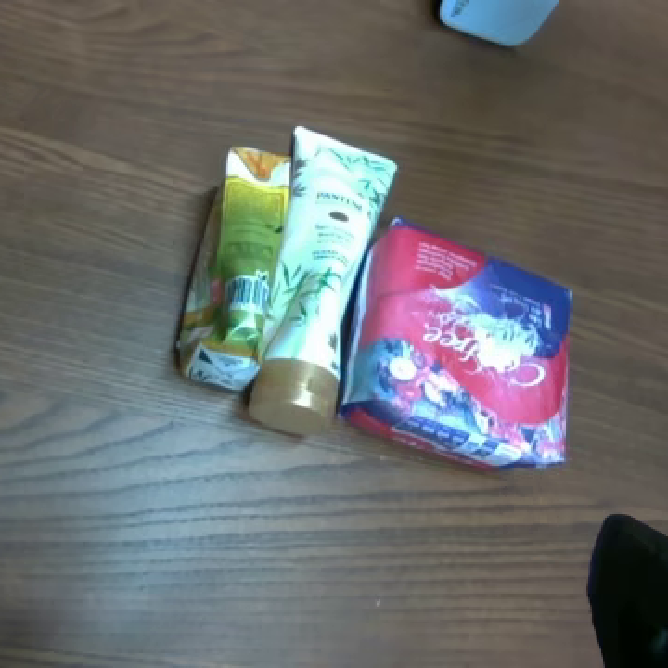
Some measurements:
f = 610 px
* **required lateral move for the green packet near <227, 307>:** Left.
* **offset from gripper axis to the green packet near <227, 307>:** Left: 1 inch, then down: 2 inches.
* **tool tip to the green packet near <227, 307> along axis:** 9 inches.
